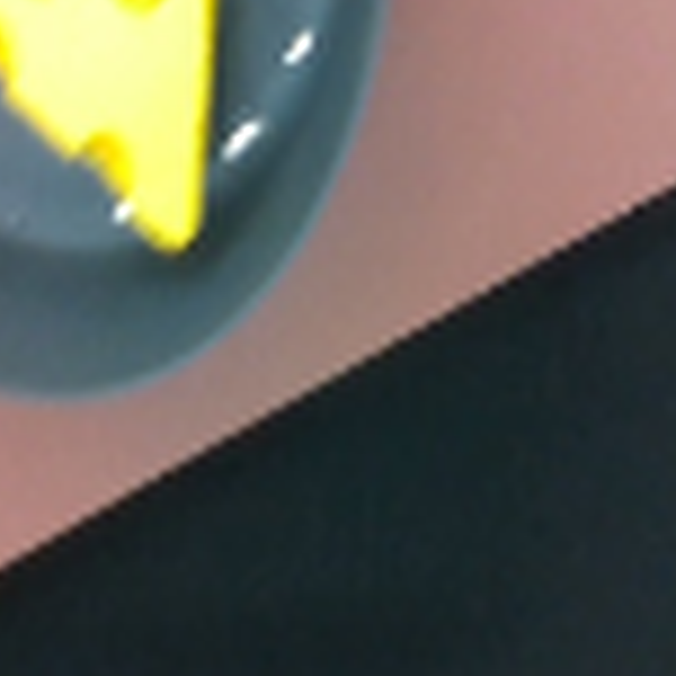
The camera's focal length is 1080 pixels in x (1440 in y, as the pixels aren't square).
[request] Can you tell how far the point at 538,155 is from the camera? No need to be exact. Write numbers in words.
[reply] twenty-four centimetres
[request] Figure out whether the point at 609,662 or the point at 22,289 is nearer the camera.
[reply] the point at 22,289
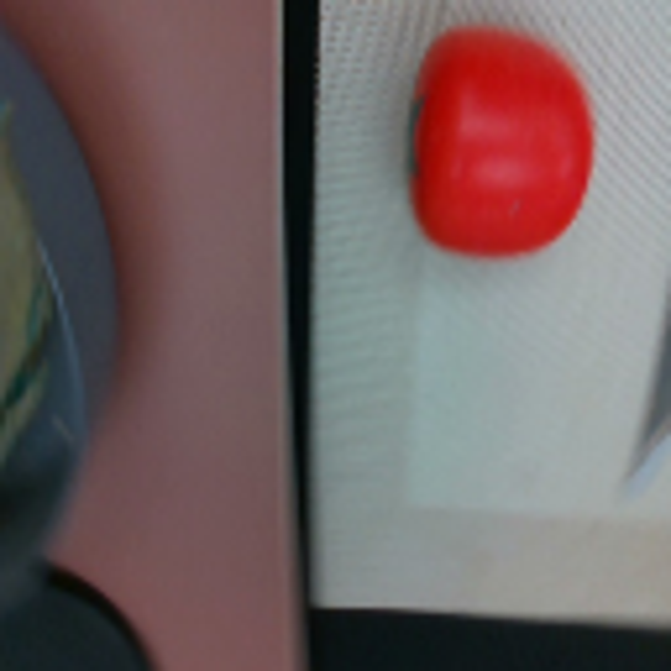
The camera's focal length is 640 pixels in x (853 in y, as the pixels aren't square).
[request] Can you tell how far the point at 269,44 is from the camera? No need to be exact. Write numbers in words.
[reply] twenty centimetres
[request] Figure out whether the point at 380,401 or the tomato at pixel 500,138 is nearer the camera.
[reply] the tomato at pixel 500,138
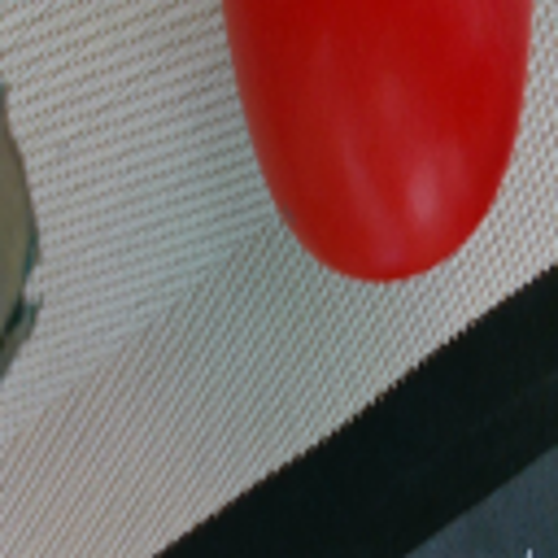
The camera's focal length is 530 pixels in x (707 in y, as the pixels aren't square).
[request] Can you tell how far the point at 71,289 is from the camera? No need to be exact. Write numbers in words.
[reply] thirteen centimetres
